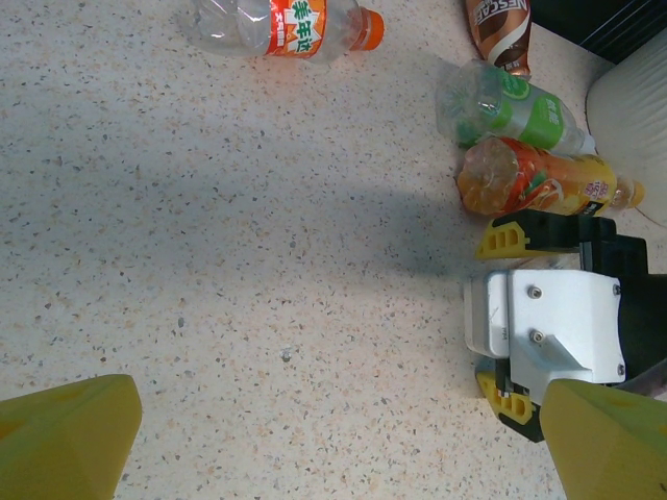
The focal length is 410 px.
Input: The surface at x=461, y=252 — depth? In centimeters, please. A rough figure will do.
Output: 33
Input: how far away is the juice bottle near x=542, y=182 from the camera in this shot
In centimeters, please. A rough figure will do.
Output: 31
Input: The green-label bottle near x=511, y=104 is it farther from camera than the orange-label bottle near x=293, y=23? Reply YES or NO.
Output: YES.
